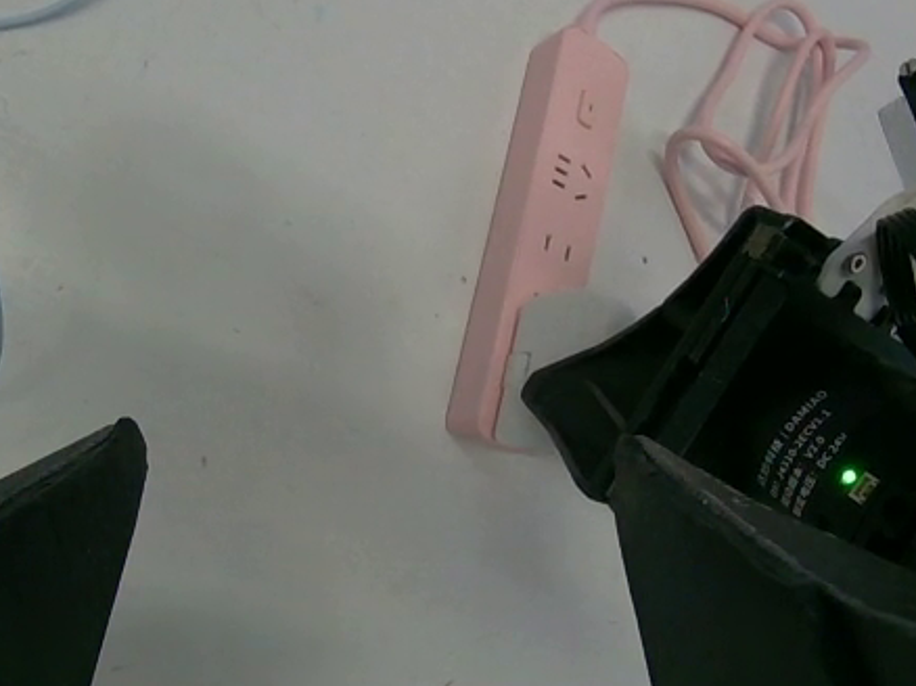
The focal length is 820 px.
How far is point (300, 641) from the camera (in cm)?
32.1
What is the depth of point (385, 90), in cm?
35.8
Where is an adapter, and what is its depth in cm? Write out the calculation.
Pixel: (567, 122)
Opposite edges: (492, 226), (594, 249)
Size in pixels = sqrt((594 - 492)**2 + (249 - 226)**2) = 105 px
True size ~ 4.9 cm
Depth = focal length * true size / size in pixels = 820 * 4.9 / 105 = 38.3 cm
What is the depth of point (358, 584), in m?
0.34
